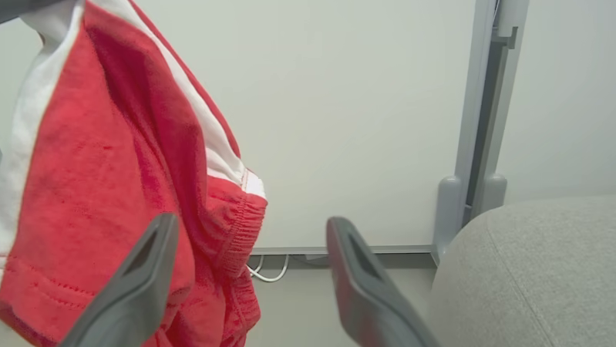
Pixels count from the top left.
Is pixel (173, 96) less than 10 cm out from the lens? no
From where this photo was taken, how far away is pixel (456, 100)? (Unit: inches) 27.7 in
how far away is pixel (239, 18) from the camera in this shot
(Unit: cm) 64.6 cm
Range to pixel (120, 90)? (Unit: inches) 5.6 in
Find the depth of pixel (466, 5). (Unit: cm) 63.9 cm
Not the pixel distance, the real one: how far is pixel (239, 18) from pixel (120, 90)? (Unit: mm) 555 mm
